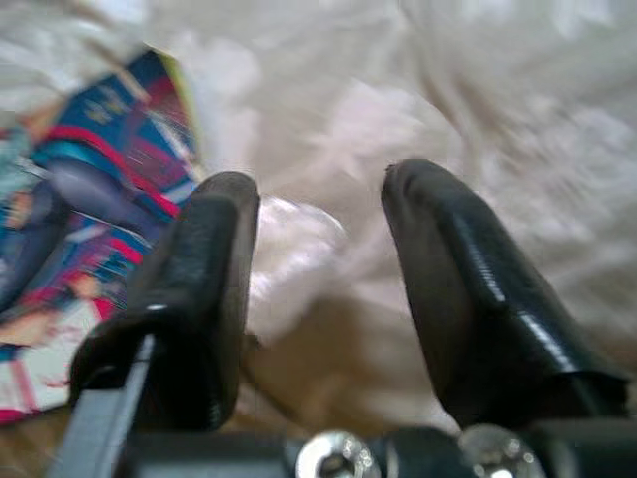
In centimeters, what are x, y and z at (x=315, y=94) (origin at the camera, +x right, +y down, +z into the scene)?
(-0.2, -6.6, 18.2)

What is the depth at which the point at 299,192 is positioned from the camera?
168mm

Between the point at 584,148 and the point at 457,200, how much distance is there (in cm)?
11.2

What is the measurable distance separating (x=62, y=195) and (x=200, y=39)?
4.03 inches

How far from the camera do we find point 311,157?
173 mm

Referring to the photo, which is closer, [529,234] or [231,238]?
[231,238]

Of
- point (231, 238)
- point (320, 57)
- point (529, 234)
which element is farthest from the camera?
point (320, 57)

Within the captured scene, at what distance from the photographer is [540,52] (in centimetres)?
16.2

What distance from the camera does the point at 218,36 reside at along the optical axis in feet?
0.661

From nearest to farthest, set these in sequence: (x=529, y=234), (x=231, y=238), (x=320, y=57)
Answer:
(x=231, y=238) < (x=529, y=234) < (x=320, y=57)

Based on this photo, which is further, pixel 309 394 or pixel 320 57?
pixel 320 57

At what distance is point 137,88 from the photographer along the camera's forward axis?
0.634 ft

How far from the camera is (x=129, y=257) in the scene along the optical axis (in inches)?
6.44

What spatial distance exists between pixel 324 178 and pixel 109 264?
96 millimetres

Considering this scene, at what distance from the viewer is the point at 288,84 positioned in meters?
0.186

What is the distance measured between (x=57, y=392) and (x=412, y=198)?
0.157 metres

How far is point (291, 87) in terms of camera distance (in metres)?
0.185

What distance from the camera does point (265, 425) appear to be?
0.153 meters

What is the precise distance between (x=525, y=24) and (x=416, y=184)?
13.4 cm

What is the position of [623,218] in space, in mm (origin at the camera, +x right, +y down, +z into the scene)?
(107, -7, 140)

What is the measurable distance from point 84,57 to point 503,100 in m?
0.212

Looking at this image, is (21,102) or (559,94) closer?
(559,94)

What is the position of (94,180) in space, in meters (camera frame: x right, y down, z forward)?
(-0.100, -0.026, 0.176)
